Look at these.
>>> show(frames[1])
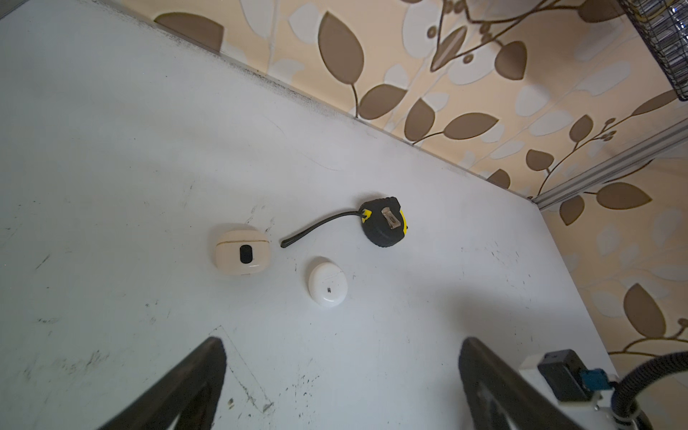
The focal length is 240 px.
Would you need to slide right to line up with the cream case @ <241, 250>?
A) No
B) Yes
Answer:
A)
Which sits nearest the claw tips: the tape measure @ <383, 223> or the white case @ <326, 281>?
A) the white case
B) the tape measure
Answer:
A)
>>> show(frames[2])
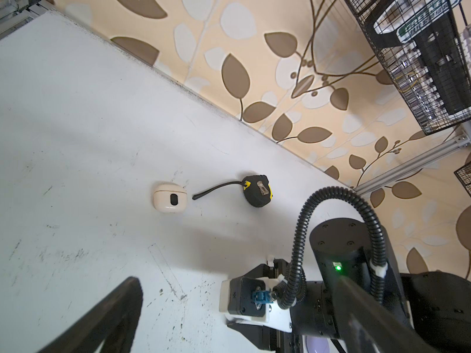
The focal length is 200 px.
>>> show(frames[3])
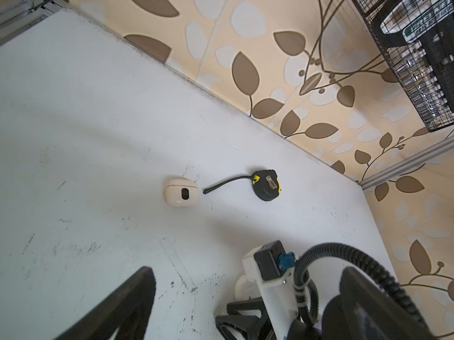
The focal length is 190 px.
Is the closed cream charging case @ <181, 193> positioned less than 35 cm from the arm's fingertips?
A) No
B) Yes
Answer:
B)
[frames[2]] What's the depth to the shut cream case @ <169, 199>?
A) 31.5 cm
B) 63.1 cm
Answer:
A)
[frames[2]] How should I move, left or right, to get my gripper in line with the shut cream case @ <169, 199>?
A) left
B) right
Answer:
A)
